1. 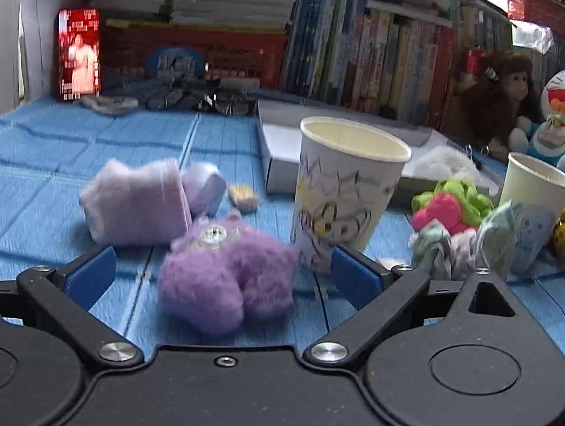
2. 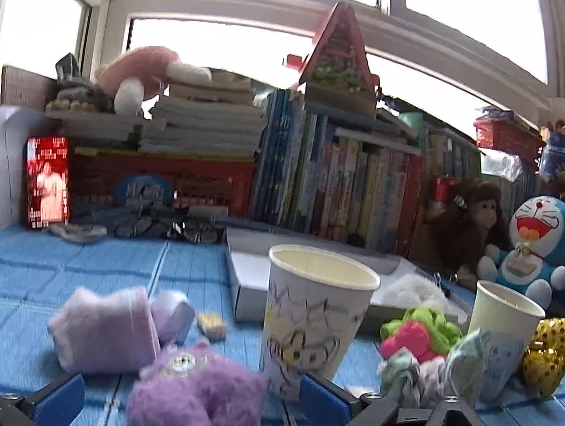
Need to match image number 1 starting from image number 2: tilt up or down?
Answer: down
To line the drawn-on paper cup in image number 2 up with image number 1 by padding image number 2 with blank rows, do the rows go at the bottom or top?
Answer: bottom
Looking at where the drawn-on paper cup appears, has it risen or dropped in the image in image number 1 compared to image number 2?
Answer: risen
